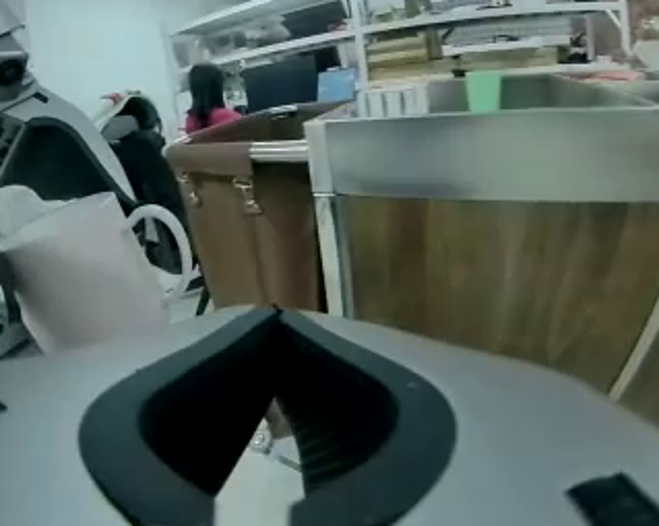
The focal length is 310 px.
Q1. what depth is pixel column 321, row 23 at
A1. Approximately 3278 millimetres.

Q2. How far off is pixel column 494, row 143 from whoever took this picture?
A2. Approximately 234 millimetres.

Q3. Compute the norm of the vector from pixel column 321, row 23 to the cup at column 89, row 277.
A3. Approximately 4437 millimetres.

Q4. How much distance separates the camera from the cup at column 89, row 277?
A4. Approximately 129 millimetres.

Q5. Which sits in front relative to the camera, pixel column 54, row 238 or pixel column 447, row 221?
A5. Pixel column 54, row 238.

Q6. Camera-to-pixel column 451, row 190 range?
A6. Approximately 274 millimetres.

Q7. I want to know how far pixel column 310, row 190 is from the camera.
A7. Approximately 370 millimetres.

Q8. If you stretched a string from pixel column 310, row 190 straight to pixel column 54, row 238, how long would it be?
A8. Approximately 288 millimetres.

